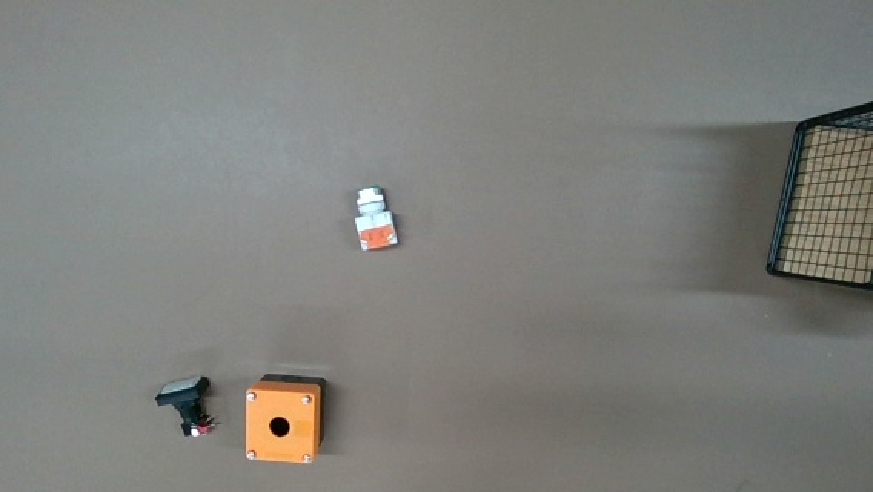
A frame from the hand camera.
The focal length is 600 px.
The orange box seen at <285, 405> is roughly 7.8 centimetres across.
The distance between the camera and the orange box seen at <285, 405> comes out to 61.4 centimetres.
